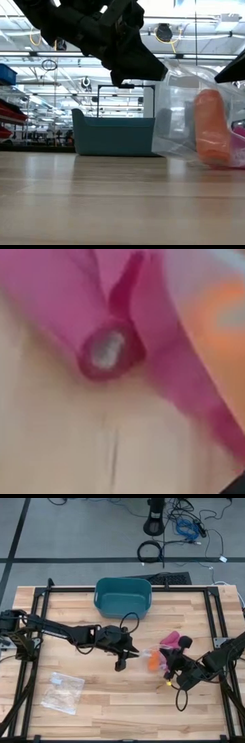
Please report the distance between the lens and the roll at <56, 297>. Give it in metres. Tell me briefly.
That's 0.281 m.

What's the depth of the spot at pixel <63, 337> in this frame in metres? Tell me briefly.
Estimated at 0.272 m.

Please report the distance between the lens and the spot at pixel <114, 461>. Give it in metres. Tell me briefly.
Depth: 0.261 m.

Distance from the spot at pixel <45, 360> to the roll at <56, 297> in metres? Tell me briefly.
0.038 m

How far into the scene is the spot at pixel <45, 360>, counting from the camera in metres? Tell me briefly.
It's about 0.302 m away.

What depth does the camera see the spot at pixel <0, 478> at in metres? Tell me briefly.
The camera is 0.263 m from the spot at pixel <0, 478>.

